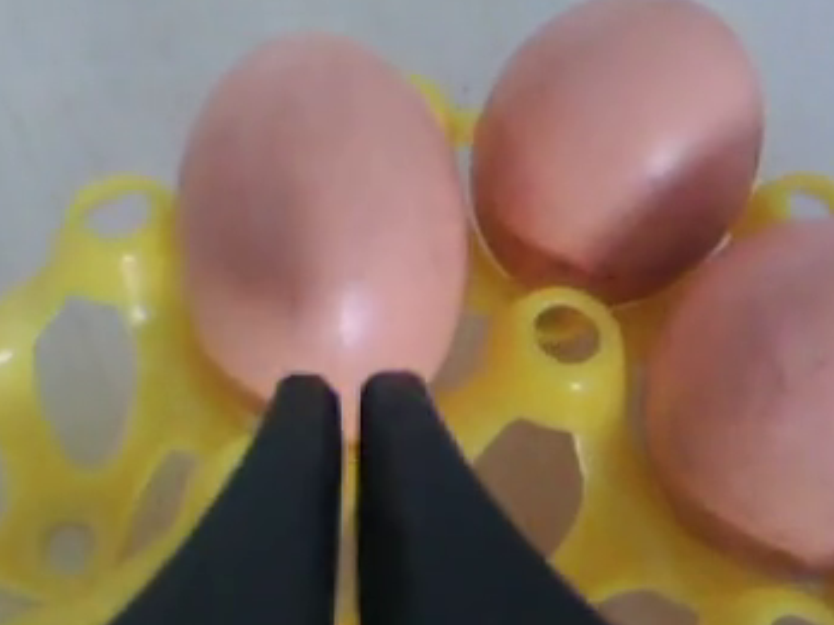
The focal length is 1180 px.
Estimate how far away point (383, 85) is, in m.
0.177
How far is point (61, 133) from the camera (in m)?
0.237
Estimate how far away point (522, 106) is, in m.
0.183
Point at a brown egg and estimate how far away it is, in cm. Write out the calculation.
Position in the image: (616, 147)
Opposite edges: (483, 115), (756, 171)
Apparent size = √((756 - 483)² + (171 - 115)²) = 279 px
Actual size ≈ 4.2 cm
Distance = focal length × actual size / apparent size = 1180 × 4.2 / 279 = 17.8 cm
